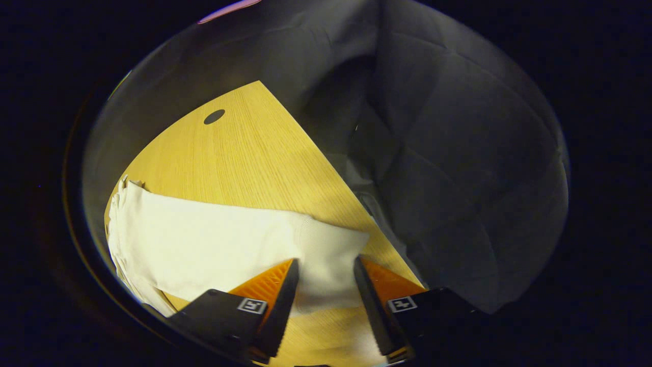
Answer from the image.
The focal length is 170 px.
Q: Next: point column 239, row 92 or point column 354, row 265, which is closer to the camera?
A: Point column 354, row 265.
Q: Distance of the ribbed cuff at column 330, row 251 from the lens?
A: Around 13.4 centimetres.
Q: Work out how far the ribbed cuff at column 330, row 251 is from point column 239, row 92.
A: Around 46.8 centimetres.
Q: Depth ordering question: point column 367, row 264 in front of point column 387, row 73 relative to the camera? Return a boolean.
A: True
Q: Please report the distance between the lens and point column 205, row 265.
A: Around 12.7 centimetres.
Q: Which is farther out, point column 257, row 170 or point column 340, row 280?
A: Point column 257, row 170.
